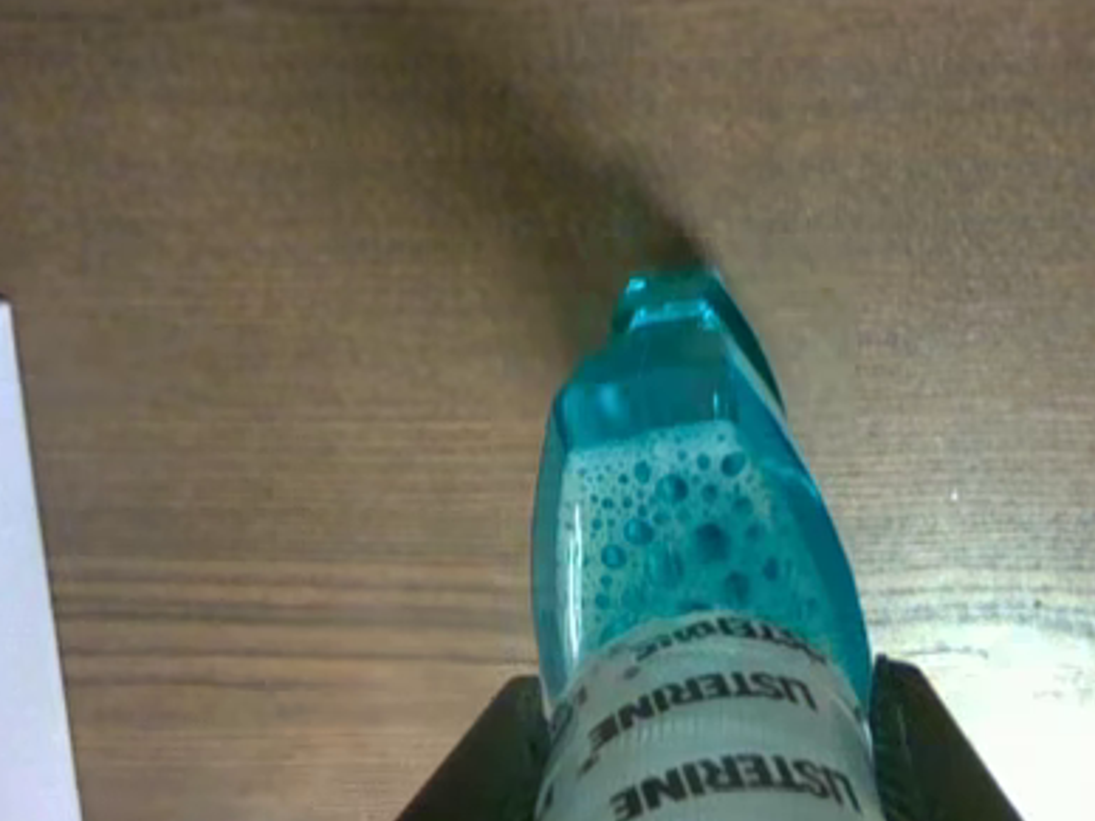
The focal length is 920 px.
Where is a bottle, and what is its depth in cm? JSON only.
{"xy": [709, 802], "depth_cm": 6.4}
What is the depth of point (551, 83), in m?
0.217
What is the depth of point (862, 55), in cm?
21.8
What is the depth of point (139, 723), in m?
0.247
